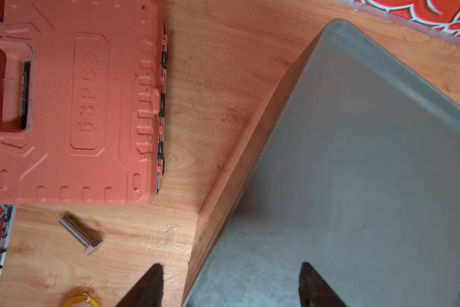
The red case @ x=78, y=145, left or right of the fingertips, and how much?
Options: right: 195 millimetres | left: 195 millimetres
left: 195 millimetres
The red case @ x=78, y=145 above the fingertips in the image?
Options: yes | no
yes
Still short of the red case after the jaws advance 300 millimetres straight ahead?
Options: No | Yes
No
